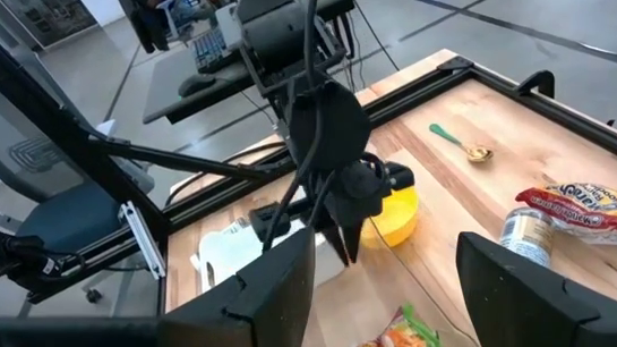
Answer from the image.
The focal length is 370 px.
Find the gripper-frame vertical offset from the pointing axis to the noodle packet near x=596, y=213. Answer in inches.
4.6 inches down.
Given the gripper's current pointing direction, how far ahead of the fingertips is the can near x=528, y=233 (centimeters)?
~28.4 centimeters.
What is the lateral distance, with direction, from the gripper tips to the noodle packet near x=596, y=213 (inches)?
10.1 inches right.
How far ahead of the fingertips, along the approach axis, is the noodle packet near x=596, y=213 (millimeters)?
~269 millimeters.
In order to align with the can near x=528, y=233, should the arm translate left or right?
Right.
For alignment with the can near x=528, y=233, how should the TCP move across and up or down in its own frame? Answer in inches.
7.6 inches right, 5.9 inches down.
